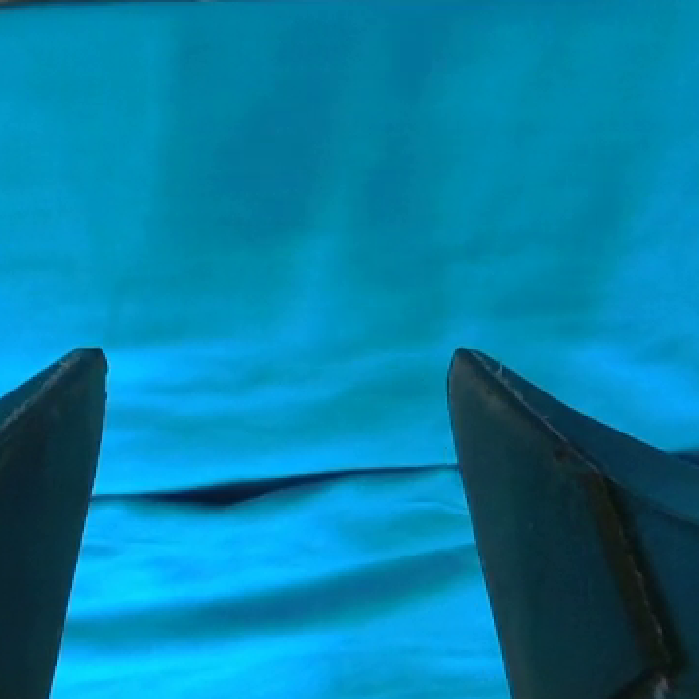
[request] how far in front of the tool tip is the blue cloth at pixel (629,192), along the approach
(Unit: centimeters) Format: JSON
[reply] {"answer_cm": 2.3}
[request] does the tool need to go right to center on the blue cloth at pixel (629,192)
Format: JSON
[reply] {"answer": true}
